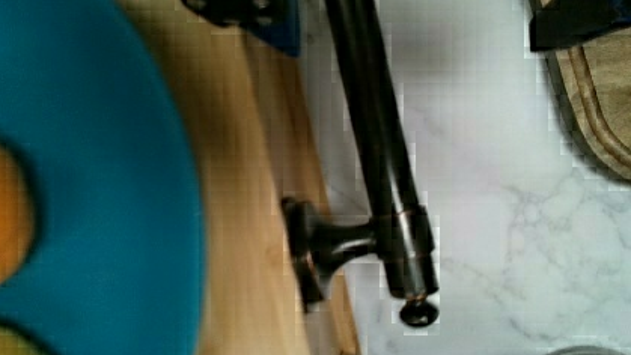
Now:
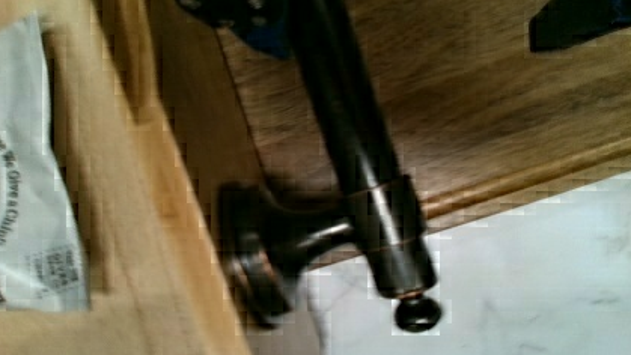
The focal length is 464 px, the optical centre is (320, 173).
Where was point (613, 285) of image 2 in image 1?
out of view
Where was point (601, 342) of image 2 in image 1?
out of view
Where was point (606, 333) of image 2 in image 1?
out of view
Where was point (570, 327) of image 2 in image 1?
out of view
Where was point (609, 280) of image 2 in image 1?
out of view
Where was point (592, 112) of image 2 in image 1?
out of view
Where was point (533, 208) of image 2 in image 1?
out of view
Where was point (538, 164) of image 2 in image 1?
out of view
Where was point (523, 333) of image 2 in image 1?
out of view
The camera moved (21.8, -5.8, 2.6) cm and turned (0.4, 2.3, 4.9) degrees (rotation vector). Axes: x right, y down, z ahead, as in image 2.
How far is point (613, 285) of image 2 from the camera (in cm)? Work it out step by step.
Match in image 1: out of view, so can't triangulate
Estimated depth ≈ 22.6 cm
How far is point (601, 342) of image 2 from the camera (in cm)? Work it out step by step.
Match in image 1: out of view, so can't triangulate
Estimated depth ≈ 22.7 cm
